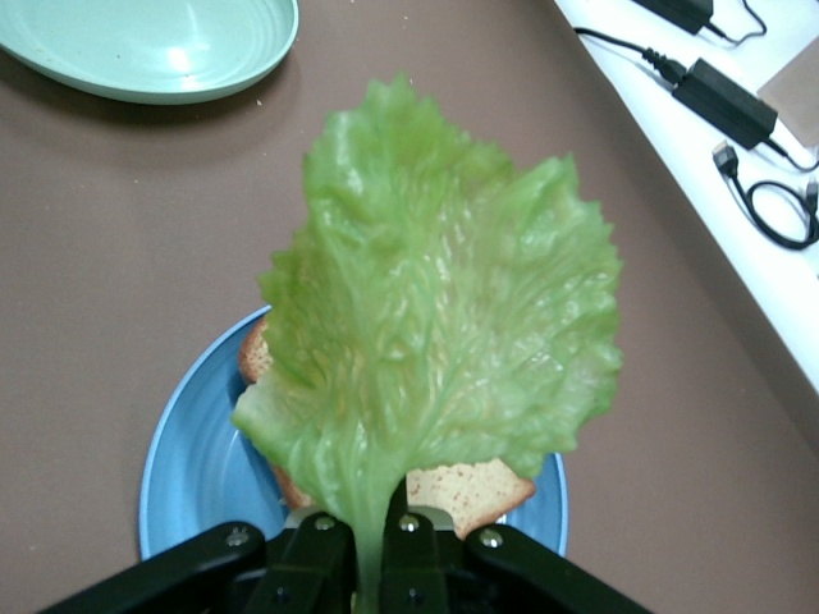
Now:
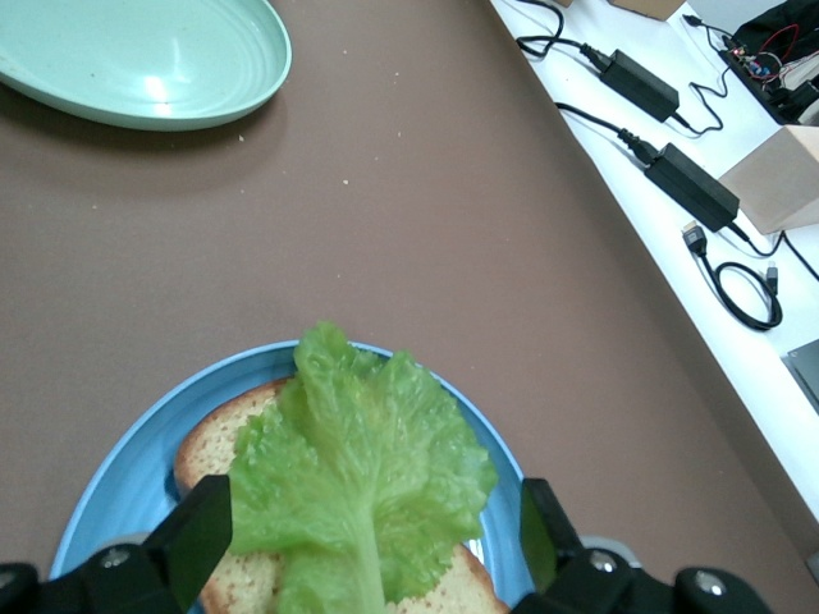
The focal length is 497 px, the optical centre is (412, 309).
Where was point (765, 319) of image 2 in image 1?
[802, 237]
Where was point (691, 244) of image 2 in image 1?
[722, 166]
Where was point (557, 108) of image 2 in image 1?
[576, 33]
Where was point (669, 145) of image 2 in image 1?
[700, 60]
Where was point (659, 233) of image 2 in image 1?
[685, 156]
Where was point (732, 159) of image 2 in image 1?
[773, 68]
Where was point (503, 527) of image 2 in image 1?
hidden
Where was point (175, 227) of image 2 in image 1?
[208, 193]
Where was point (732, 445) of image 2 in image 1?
[756, 364]
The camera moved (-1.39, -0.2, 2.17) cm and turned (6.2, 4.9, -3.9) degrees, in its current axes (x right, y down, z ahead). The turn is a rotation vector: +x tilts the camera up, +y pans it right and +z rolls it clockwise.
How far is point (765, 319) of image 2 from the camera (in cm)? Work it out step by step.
Same point in image 1: (802, 237)
Lens distortion: small
Corrected for the turn = (802, 237) rotated by (-6.2, -4.9, 3.9) degrees = (737, 317)
Parallax in x = 737 − 765 = -28 px
Pixels from centre = 737 − 412 = 325 px
Depth = (focal length × move right − pixels from centre × move ahead) ÷ parallax = (497 × (-1.39) − 325 × 2.17) ÷ (-28) = (-690.83 − 705.25) ÷ (-28) = -1396.08 ÷ (-28) = 49.9 cm
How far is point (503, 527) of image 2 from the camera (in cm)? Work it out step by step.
Same point in image 1: hidden, so can't triangulate
Depth ≈ 23.8 cm
